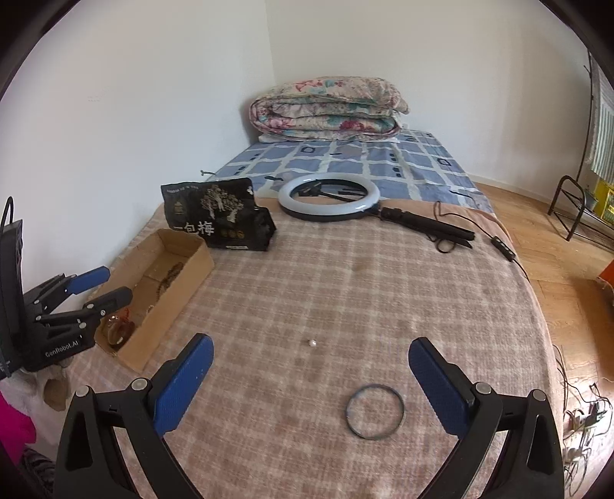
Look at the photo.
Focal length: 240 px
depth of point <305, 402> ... 248mm.
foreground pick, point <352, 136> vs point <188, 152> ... Point <188, 152>.
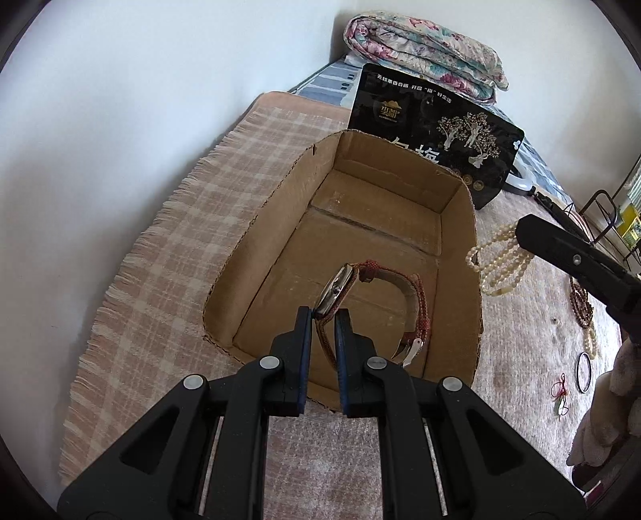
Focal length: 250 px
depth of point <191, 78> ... 222mm.
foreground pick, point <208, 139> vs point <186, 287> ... Point <186, 287>.
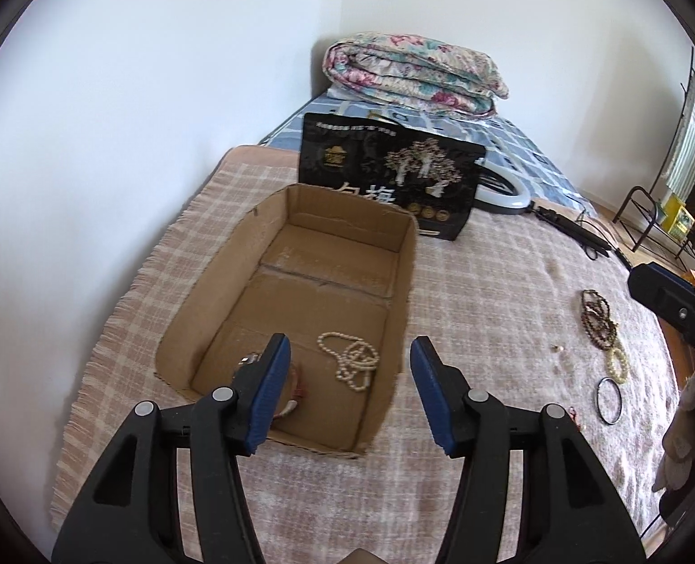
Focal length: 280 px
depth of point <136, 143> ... 243mm.
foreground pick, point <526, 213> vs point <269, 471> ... Point <269, 471>.
